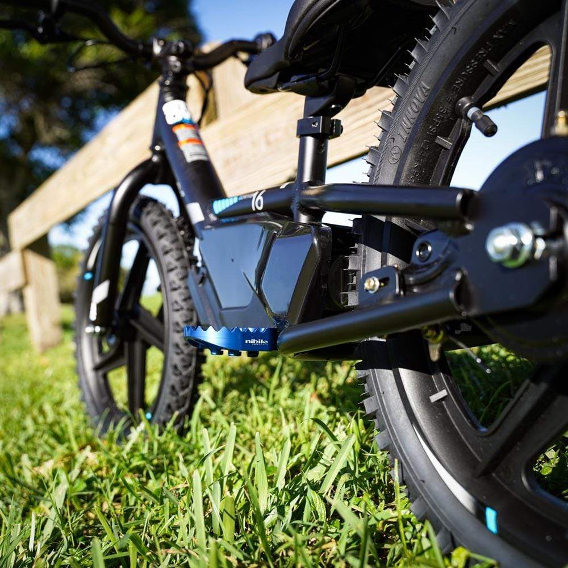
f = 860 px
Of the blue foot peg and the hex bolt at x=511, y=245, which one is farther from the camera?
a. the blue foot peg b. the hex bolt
a
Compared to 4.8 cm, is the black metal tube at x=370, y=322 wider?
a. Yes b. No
b
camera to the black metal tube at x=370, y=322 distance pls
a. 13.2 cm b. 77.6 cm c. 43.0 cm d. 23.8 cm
b
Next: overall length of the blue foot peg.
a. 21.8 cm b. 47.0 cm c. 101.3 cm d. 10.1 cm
d
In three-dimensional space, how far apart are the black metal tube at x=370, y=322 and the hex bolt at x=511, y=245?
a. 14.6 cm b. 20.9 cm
a
